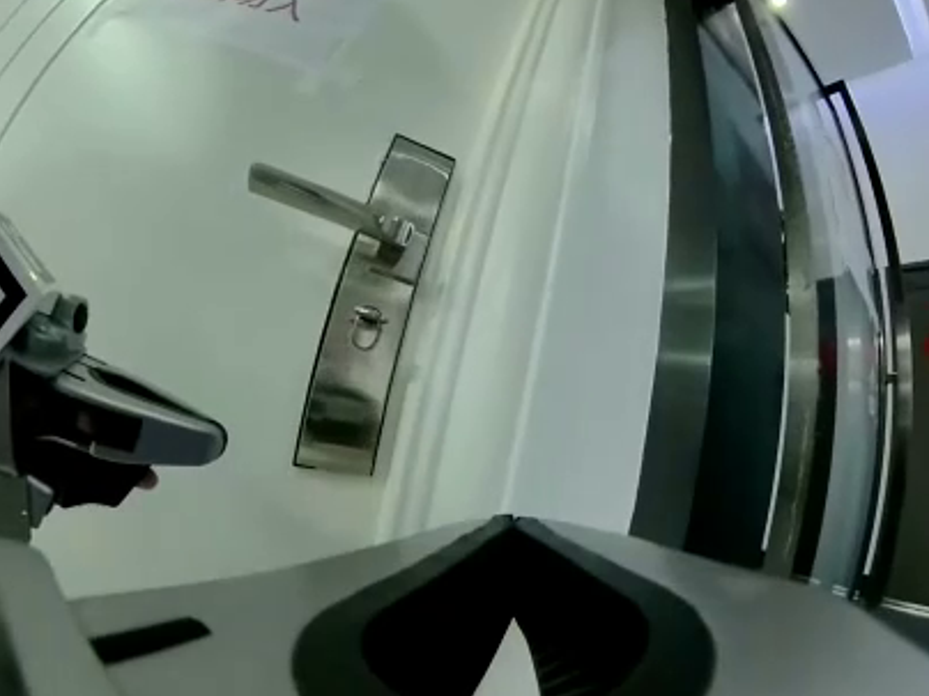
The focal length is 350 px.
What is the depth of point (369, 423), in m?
0.29
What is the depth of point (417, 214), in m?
0.32
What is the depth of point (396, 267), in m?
0.30
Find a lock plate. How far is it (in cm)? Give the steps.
Pixel: (359, 348)
Opposite edges: (334, 297), (407, 316)
Apparent span = sqrt((407 - 334)^2 + (316 - 297)^2) = 75 px
Physical span ≈ 6.7 cm
Depth = focal length * physical span / apparent span = 350 * 6.7 / 75 = 31.3 cm
